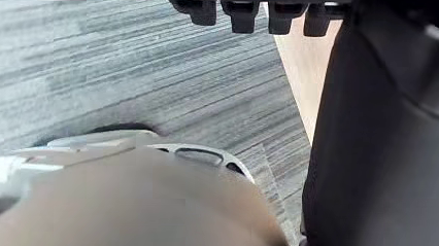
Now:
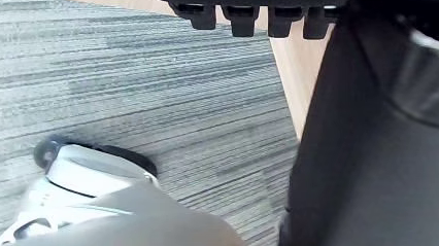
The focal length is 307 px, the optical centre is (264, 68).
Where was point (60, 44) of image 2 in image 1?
[28, 36]
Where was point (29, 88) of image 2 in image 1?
[4, 90]
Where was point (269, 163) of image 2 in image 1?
[268, 134]
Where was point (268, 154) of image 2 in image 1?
[267, 126]
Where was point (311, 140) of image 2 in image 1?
on the gripper
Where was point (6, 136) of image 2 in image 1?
out of view
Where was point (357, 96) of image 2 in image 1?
on the gripper
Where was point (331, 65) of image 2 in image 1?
on the gripper
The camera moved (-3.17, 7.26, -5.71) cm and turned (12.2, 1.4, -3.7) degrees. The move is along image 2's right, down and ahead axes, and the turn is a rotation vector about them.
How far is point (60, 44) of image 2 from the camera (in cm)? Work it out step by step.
Match in image 1: (28, 36)
Lens distortion: small
Without the rotation = (28, 36) rotated by (-12.2, -1.4, 3.7) degrees = (17, 86)
Disparity in x = 17 - 60 = -43 px
Pixels from centre = 17 - 264 = -247 px
Depth = (focal length × move right - pixels from centre × move ahead) / disparity = (307 × (-3.17) - (-247) × (-5.71)) / (-43) = (-973.19 - 1410.37) / (-43) = -2383.56 / (-43) = 55.4 cm
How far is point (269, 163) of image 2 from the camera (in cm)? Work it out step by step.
Match in image 1: (268, 134)
Lens distortion: small
Without the rotation = (268, 134) rotated by (-12.2, -1.4, 3.7) degrees = (254, 207)
Disparity in y = 207 - 163 = 44 px
Pixels from centre = 207 - 68 = 139 px
Depth = (focal length × move down - pixels from centre × move ahead) / disparity = (307 × 7.26 - 139 × (-5.71)) / 44 = (2228.82 - (-793.69)) / 44 = 3022.51 / 44 = 68.7 cm
